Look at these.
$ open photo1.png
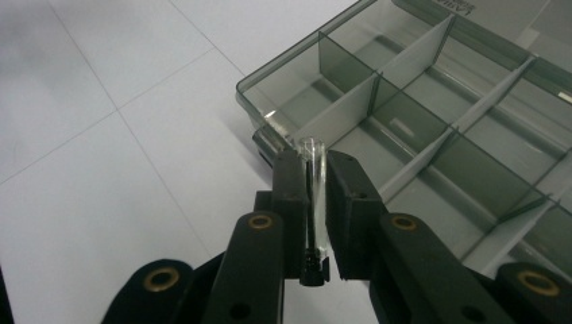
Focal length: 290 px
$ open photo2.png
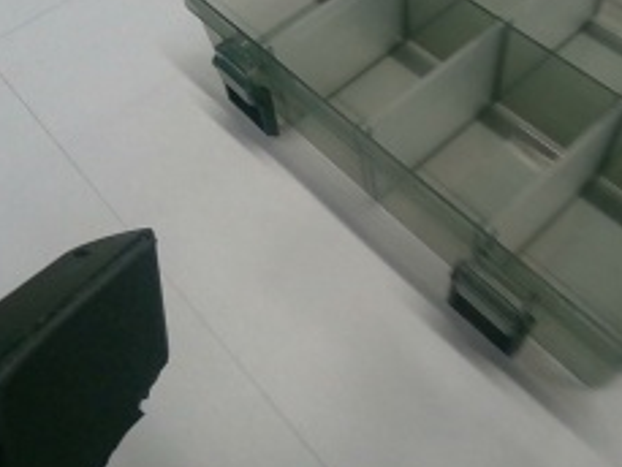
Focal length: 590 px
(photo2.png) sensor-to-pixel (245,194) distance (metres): 0.221
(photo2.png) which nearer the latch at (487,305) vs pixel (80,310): pixel (80,310)
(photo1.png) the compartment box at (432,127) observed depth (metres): 0.151
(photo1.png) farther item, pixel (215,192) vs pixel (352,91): pixel (215,192)
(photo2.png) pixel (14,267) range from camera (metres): 0.222
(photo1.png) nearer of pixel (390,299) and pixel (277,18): pixel (390,299)
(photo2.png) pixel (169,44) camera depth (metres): 0.264
